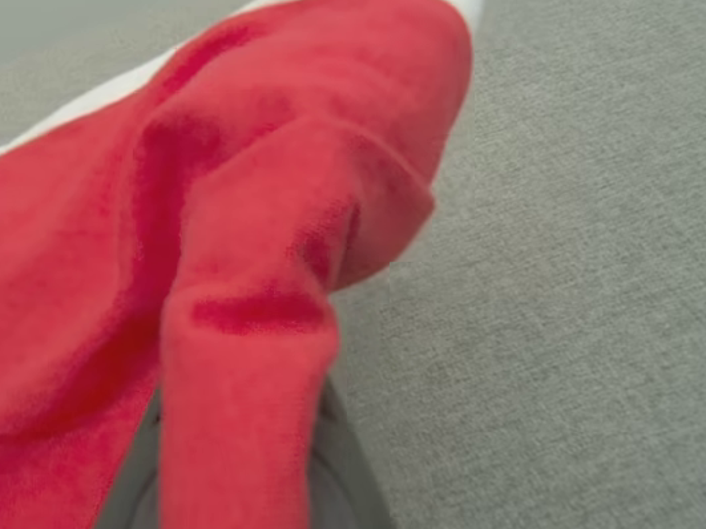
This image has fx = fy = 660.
<question>Say which is more distant from the camera: pixel <503, 100> or pixel <495, 407>.</question>
<answer>pixel <503, 100></answer>
<question>Give me the range from the camera to pixel <291, 43>. Report lengths in centimeters.</question>
<answer>9.9 cm</answer>
<question>How far away does pixel <263, 285> sit from the point where this was shot in centimeters?</question>
<answer>7.3 cm</answer>
<question>Work out how far pixel <503, 211> is from the camera's viewpoint. Report lengths in centimeters.</question>
<answer>21.3 cm</answer>
<question>Is distance camera to pixel <666, 243> smaller than 30 cm? (yes/no)</question>
<answer>yes</answer>
<question>What's the range from the camera to pixel <386, 334> in centimeters?</question>
<answer>18.6 cm</answer>
